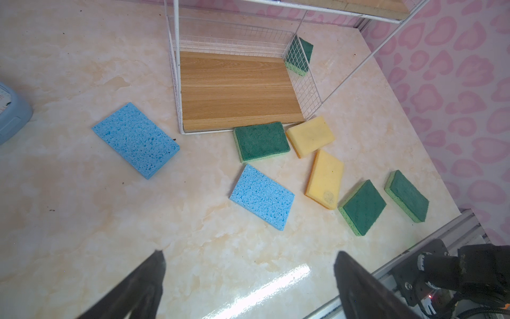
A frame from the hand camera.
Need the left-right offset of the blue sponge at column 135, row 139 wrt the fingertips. Left 19.9 centimeters
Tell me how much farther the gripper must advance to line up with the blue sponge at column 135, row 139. 23.0 centimeters
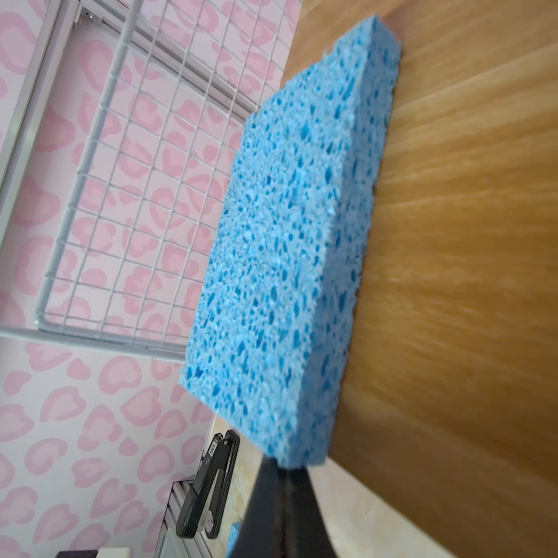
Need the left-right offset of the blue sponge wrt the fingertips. Right 0.2 centimeters
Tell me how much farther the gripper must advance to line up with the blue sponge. 2.4 centimeters
